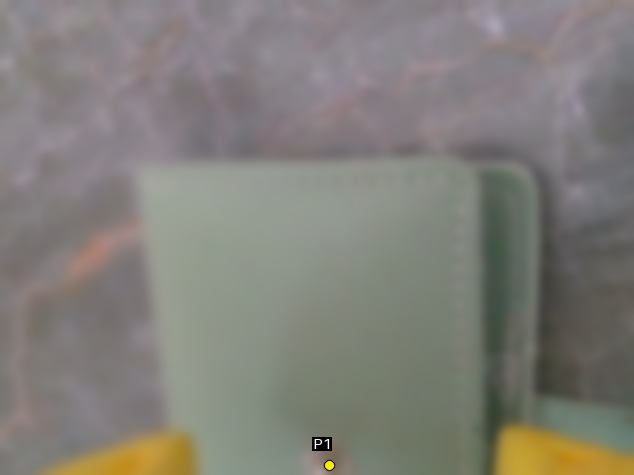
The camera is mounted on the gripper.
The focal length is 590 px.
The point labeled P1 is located 0.017 metres from the end effector's fingertips.
